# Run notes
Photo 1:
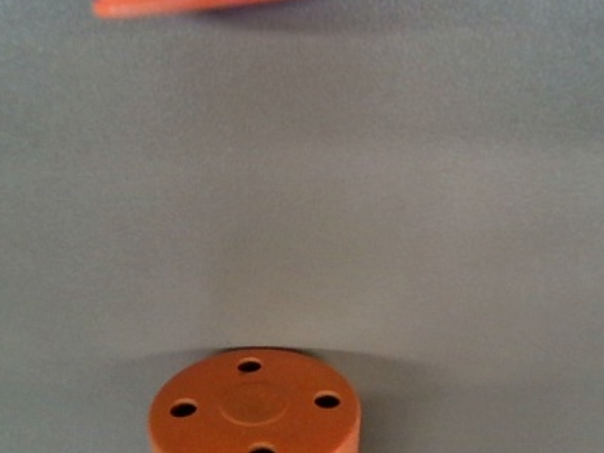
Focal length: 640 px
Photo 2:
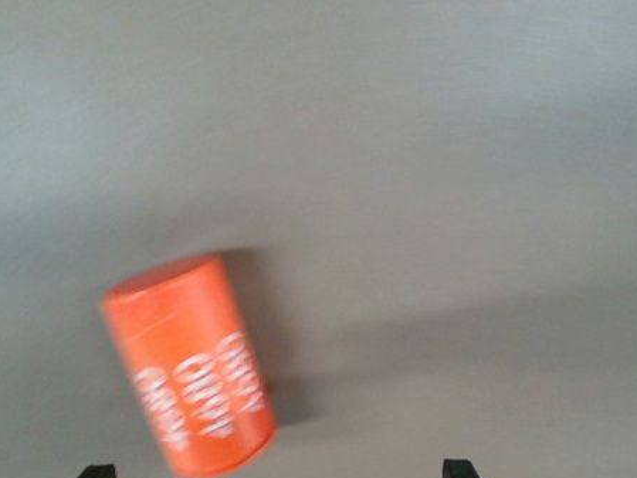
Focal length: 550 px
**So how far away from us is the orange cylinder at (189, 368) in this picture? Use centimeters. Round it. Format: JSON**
{"result_cm": 20}

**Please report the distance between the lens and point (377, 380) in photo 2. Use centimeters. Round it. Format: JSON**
{"result_cm": 25}

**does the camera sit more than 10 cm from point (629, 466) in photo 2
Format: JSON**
{"result": true}

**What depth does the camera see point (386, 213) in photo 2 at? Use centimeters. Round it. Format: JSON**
{"result_cm": 23}

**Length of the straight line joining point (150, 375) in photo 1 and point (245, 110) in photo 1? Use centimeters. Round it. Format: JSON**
{"result_cm": 7}

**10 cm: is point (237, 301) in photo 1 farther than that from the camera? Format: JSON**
{"result": true}

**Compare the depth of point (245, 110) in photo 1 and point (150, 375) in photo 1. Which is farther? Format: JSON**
{"result": "point (150, 375) in photo 1"}

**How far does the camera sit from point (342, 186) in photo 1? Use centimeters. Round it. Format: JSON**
{"result_cm": 14}

